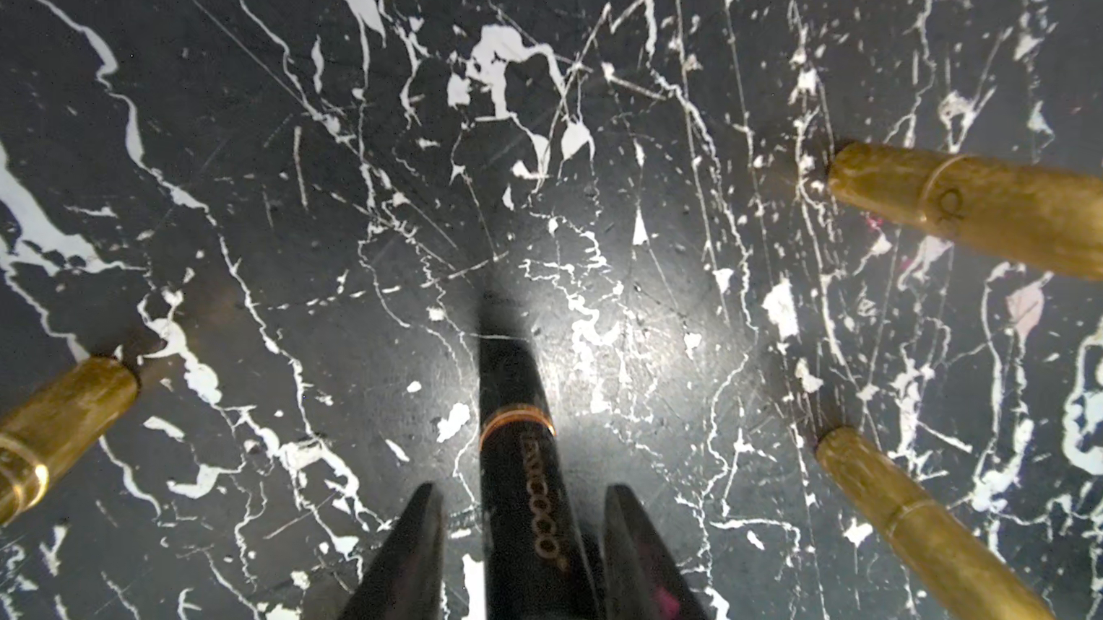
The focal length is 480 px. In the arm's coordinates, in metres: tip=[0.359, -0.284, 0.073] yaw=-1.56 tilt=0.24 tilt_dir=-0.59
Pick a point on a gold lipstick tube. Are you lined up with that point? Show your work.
Gold lipstick tube: pixel (1083, 226)
Spot straight below the gripper: (531, 512)
Offset right in the image ≈ 0.100 m
Offset up in the image ≈ 0.052 m
Image right, in the arm's axes = (cos(yaw), sin(yaw)) = (cos(-1.56), sin(-1.56)) = (0.011, -1.000)
Image up, in the arm's axes = (-sin(yaw), cos(yaw)) = (1.000, 0.011)
Move = offset right × image right + offset up × image up = 0.100 × (0.011, -1.000) + 0.052 × (1.000, 0.011) = (0.053, -0.099) m
New position = tip + move = (0.359, -0.284) + (0.053, -0.099) = (0.412, -0.383) m
Length of the move = √(0.053² + (-0.099)²) = 0.112 m
Lined up (within 0.02 m)? 0.112 ≥ 0.02, so no
